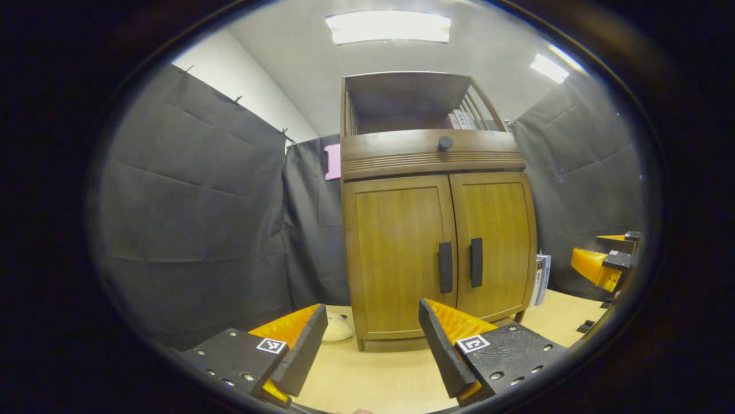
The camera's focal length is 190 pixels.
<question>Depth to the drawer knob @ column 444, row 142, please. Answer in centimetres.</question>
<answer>Roughly 27.6 centimetres</answer>
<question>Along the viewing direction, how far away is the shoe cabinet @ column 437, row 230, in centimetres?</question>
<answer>Roughly 27.9 centimetres</answer>
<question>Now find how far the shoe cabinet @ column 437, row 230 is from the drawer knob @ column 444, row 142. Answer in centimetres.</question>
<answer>Roughly 16.9 centimetres</answer>
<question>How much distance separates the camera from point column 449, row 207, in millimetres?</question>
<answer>Roughly 280 millimetres</answer>
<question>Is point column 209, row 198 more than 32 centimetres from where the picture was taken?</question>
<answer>Yes</answer>
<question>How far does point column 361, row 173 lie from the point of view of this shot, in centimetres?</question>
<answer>Roughly 30.3 centimetres</answer>
